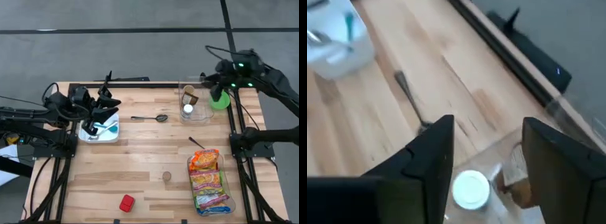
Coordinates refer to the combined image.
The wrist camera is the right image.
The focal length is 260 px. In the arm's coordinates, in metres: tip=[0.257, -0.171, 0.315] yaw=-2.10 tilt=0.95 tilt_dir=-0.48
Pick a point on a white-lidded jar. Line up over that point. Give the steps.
White-lidded jar: at (469, 189)
Where the gripper would land: (488, 210)
Error right in the picture ≈ -0.021 m
Error up in the picture ≈ 0.021 m
Picture right, in the arm's axes = (cos(yaw), sin(yaw)) = (cos(-2.10), sin(-2.10)) = (-0.505, -0.863)
Picture up, in the arm's axes = (-sin(yaw), cos(yaw)) = (0.863, -0.505)
Move = error right · picture right + error up · picture up = -0.021 · (-0.505, -0.863) + 0.021 · (0.863, -0.505) = (0.029, 0.008) m
Goal = tip + move = (0.257, -0.171) + (0.029, 0.008) = (0.286, -0.163) m
Length of the move = √(0.029² + 0.008²) = 0.030 m
Lined up before moving (within 0.02 m)? 0.030 ≥ 0.02, so no
